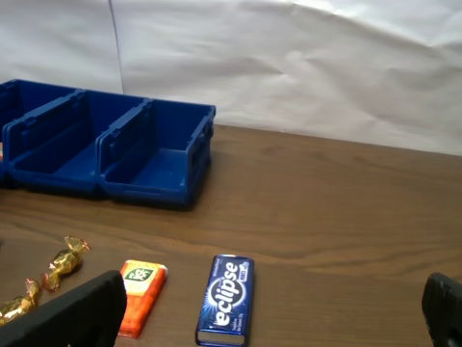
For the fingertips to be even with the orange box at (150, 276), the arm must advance 12.1 centimeters.
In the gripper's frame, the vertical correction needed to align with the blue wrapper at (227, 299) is 13.3 centimeters down.
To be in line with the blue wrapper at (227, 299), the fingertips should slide 4.1 centimeters to the left.
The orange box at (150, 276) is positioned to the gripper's left.
